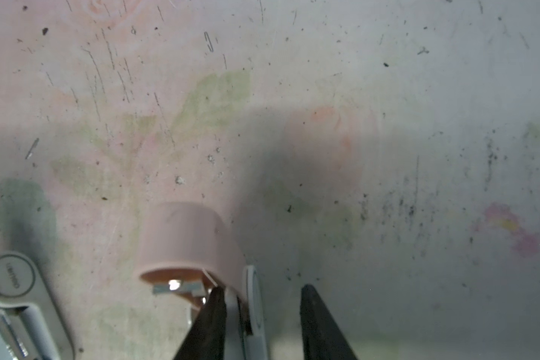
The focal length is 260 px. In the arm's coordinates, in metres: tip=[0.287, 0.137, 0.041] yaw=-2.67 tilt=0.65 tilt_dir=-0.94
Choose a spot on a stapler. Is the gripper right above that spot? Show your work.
Stapler: at (189, 241)
Going straight down, the gripper lands at: (264, 276)
Offset right in the picture ≈ -0.012 m
Offset up in the picture ≈ 0.024 m
Picture right, in the arm's axes = (cos(yaw), sin(yaw)) = (cos(-2.67), sin(-2.67)) = (-0.891, -0.454)
Picture up, in the arm's axes = (-sin(yaw), cos(yaw)) = (0.454, -0.891)
Move = offset right * picture right + offset up * picture up = -0.012 * (-0.891, -0.454) + 0.024 * (0.454, -0.891) = (0.022, -0.016) m
Goal = tip + move = (0.287, 0.137) + (0.022, -0.016) = (0.309, 0.121) m
Length of the move = sqrt(0.022^2 + (-0.016)^2) = 0.027 m
Lined up (within 0.02 m)? 0.027 >= 0.02, so no
